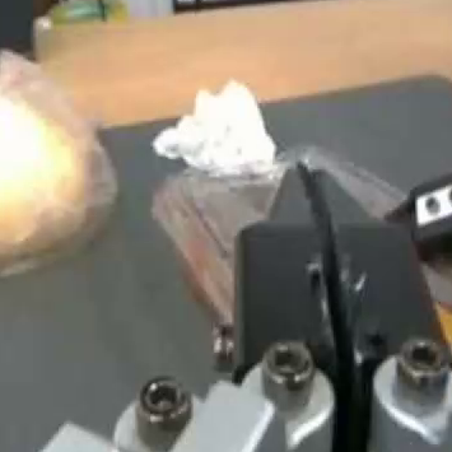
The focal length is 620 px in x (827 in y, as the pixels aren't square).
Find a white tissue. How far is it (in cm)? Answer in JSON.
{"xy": [220, 138], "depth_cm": 39.1}
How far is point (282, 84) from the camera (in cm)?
54.9
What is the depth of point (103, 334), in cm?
28.7
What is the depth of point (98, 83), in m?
0.55
